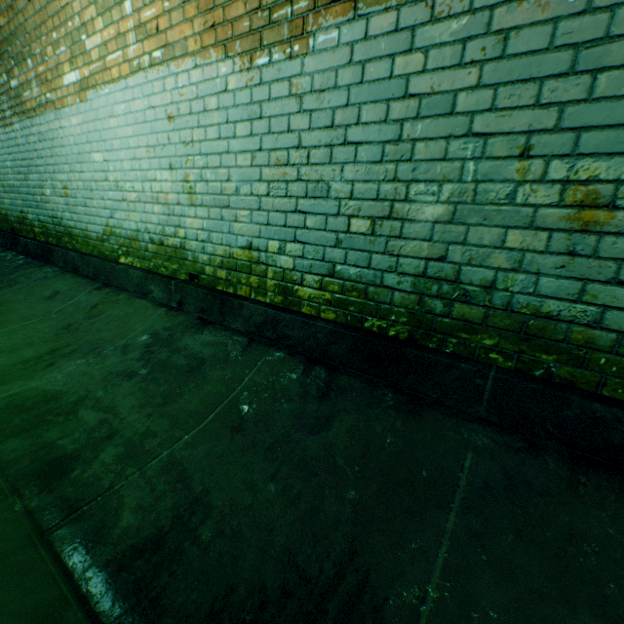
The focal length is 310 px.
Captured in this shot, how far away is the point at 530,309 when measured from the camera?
54.7 inches

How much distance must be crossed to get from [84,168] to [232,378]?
10.6 feet

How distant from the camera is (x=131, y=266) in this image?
128 inches

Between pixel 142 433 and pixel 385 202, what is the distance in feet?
5.88

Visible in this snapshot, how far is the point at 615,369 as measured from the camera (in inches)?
49.9

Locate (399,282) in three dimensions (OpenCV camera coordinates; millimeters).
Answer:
(477, -162, 1704)

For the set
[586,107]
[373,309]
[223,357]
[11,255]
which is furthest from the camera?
[11,255]

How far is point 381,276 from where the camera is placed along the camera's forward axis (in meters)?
1.75

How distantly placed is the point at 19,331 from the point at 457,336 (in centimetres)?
361

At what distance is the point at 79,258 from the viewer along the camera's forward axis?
12.4ft

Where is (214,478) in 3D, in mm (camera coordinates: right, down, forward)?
(-447, 759, 1424)

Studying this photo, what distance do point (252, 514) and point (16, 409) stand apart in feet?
5.36

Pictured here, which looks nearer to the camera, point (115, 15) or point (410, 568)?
point (410, 568)

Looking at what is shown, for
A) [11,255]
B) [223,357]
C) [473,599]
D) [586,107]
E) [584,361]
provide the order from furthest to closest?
[11,255]
[223,357]
[584,361]
[586,107]
[473,599]

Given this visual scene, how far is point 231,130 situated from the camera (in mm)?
2143

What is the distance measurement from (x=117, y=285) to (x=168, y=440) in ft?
7.84

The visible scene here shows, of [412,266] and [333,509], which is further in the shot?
[412,266]

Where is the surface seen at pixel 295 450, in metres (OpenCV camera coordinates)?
(-0.08, 0.67, 1.51)

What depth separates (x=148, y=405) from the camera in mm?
1881

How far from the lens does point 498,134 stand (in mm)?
1321

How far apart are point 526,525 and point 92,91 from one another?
4519 mm

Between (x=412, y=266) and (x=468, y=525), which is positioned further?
(x=412, y=266)

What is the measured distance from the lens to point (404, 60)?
1.46 m
